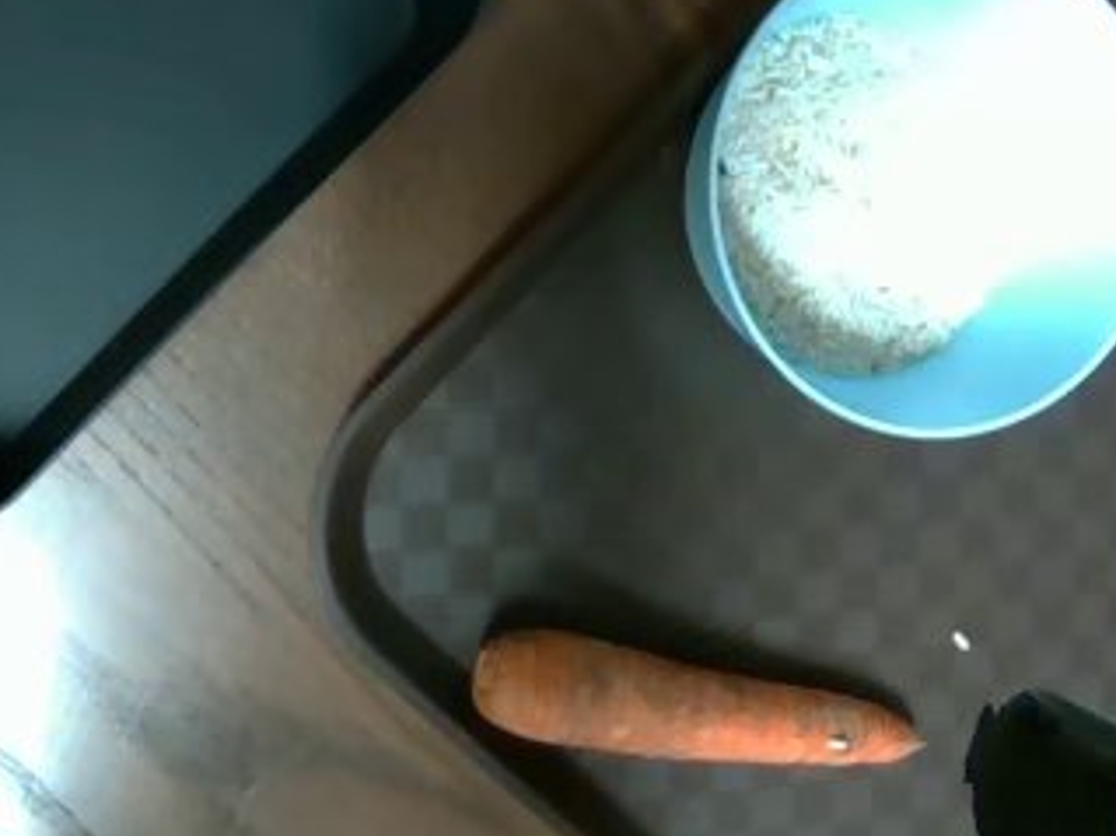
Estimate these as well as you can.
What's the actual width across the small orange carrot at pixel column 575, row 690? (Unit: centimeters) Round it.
~2 cm.
